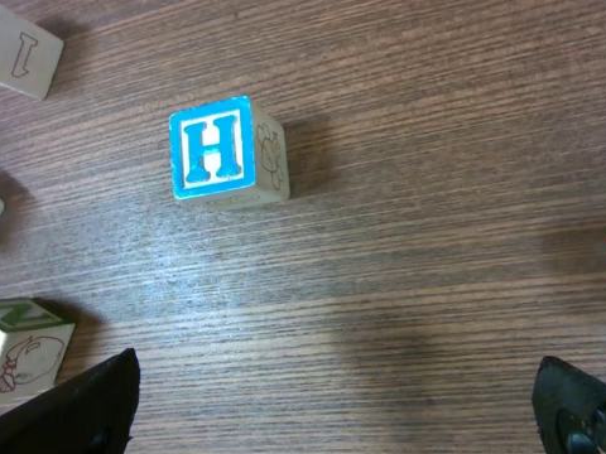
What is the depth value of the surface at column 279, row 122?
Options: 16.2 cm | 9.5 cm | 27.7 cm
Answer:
16.2 cm
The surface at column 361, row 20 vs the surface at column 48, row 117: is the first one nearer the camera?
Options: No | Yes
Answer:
Yes
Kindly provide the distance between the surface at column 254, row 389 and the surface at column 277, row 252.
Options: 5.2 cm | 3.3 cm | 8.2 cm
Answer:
5.2 cm
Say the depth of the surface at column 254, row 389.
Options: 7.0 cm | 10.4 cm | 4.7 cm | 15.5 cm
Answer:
15.5 cm
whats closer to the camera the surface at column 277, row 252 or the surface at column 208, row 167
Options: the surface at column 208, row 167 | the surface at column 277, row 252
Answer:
the surface at column 208, row 167
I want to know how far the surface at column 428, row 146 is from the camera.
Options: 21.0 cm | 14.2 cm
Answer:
14.2 cm
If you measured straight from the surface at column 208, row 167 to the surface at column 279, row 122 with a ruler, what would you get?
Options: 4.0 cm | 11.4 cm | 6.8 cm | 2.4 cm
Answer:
4.0 cm
